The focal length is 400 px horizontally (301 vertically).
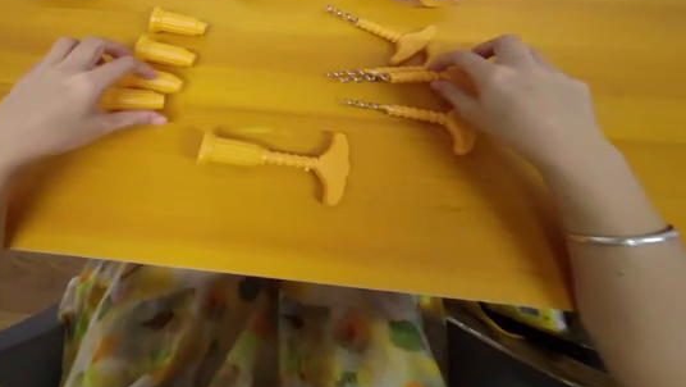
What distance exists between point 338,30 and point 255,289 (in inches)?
16.06

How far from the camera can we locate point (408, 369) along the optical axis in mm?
526

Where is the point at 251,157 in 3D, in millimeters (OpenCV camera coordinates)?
(-69, -34, 315)

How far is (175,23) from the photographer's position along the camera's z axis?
330mm

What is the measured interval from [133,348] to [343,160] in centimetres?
34.7

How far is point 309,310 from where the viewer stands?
531mm

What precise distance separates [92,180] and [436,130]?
29.3cm

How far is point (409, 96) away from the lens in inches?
14.64

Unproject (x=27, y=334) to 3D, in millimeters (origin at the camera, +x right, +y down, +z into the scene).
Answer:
(-352, 209, 472)

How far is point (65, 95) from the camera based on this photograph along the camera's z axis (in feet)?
0.737

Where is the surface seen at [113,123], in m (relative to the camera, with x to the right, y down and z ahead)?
(-0.165, -0.060, 0.266)

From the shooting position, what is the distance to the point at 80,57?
0.239 metres

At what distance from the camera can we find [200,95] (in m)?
0.336

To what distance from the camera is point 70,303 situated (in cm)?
54.2

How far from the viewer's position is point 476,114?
1.078 feet

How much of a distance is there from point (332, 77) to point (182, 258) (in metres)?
0.235
